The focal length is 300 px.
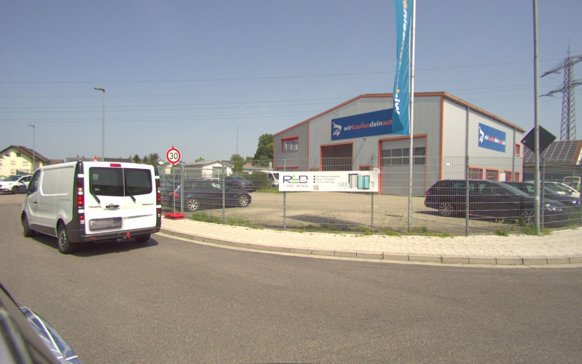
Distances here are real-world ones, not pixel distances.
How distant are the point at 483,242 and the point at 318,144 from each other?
2470 centimetres

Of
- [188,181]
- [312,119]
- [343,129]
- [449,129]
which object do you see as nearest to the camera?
[188,181]

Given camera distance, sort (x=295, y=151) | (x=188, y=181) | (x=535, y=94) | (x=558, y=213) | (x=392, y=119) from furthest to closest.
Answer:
1. (x=295, y=151)
2. (x=392, y=119)
3. (x=188, y=181)
4. (x=558, y=213)
5. (x=535, y=94)

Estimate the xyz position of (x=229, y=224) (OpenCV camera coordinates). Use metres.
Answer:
(-1.87, 1.38, 9.98)

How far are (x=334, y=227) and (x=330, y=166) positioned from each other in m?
26.6

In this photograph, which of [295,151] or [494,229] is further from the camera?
[295,151]

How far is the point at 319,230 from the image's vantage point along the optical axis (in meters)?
8.81

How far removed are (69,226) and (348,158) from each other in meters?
33.2

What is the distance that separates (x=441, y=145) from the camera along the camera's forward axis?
2189 cm

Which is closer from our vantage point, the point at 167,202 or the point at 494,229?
the point at 167,202

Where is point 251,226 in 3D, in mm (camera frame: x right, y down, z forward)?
(-1088, 1387, 9430)

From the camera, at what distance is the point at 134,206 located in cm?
635

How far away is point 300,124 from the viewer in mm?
33307

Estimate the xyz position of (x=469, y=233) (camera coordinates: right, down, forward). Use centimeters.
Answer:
(489, 136, 807)

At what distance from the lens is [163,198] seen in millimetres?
6970

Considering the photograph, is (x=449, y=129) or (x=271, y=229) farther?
(x=449, y=129)

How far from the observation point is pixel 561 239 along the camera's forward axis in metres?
7.56

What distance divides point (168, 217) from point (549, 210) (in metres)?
10.3

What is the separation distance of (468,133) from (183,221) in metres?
24.0

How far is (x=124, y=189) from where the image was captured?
8.47 metres

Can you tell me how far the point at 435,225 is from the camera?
967 centimetres

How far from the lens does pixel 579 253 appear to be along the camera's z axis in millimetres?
6304

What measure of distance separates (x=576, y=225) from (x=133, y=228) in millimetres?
12478
